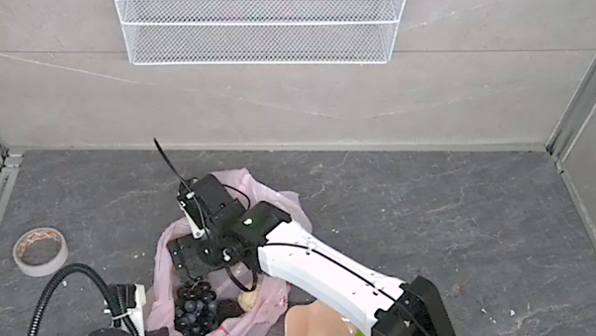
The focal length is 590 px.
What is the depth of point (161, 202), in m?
1.150
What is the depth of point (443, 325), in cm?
65.1
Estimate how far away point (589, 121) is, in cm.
117.8
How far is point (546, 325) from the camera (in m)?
0.977
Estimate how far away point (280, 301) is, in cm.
88.9
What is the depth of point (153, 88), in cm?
115.1
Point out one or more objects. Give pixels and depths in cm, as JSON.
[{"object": "white wire mesh basket", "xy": [178, 16], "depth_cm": 95.5}]
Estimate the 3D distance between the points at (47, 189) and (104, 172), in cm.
11.6
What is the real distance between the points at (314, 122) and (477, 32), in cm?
34.6
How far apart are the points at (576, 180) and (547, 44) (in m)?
0.321
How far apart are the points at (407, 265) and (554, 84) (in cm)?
47.4
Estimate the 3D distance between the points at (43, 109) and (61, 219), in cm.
23.3
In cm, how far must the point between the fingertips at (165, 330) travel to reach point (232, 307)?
13.6
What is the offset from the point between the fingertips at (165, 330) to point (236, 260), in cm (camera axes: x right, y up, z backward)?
10.7, 11.4, 11.2
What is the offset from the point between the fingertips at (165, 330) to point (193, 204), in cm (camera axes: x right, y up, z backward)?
4.7, 18.4, 5.8
